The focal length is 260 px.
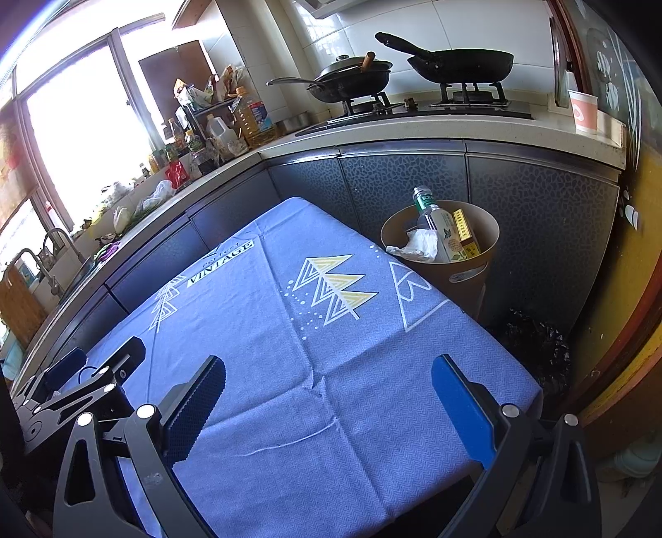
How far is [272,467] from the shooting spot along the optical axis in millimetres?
187

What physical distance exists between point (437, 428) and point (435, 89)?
1.090 m

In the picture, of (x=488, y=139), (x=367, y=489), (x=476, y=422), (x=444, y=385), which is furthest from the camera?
(x=488, y=139)

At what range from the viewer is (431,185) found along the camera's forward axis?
542mm

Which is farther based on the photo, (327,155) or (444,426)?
(327,155)

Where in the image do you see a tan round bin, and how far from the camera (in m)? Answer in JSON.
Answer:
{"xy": [476, 273], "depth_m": 0.343}

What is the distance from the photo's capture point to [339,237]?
39.4cm

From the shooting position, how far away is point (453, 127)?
15.38 inches

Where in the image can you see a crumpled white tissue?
(417, 246)

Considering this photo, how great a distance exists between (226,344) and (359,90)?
0.815 m

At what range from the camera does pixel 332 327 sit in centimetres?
28.0

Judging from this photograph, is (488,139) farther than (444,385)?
Yes

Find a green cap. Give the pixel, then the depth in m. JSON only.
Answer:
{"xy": [424, 200], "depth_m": 0.436}

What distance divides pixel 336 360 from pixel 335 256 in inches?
6.50

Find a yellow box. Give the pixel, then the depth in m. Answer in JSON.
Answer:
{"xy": [463, 225], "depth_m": 0.373}

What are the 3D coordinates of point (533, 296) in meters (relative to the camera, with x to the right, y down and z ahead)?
(0.539, 0.029, 0.500)

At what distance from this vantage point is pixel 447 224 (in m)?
0.395

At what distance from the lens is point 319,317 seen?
0.971ft

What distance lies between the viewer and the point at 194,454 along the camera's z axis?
210 mm

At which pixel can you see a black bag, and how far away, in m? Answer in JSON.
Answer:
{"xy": [534, 343], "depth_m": 0.525}

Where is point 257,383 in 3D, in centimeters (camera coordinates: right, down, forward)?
(-7.8, 10.9, 25.9)

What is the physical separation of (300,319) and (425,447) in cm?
20.1
